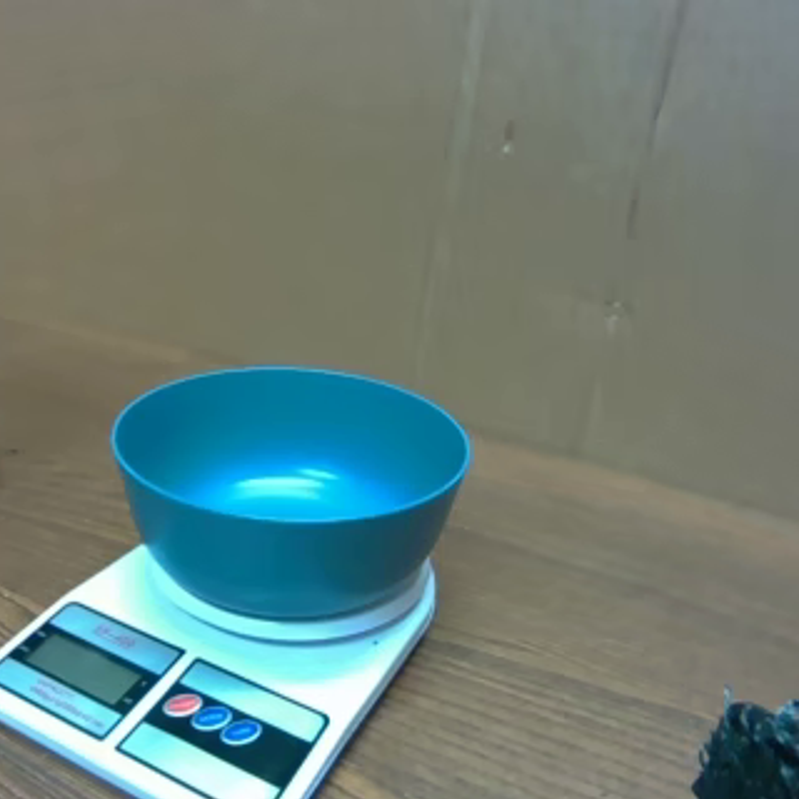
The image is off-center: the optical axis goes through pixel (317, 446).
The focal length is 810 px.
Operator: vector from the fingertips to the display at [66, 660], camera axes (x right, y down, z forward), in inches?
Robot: (-4.3, 2.3, 10.1)
